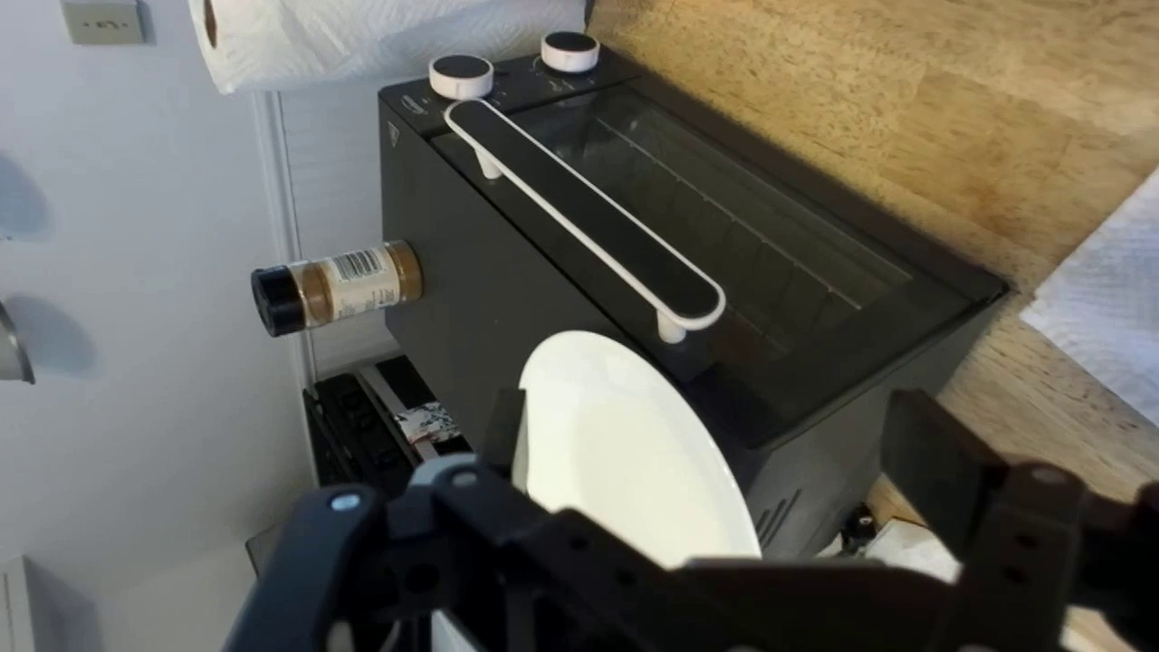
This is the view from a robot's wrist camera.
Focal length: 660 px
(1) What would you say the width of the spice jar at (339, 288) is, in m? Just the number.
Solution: 0.040
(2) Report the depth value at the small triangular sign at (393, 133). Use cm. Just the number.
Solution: 43.1
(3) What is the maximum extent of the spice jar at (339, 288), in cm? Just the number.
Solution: 10.4
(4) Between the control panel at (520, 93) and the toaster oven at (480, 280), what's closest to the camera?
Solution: toaster oven
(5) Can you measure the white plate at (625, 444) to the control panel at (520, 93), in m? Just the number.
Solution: 0.271
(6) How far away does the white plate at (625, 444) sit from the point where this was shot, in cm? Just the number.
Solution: 29.4
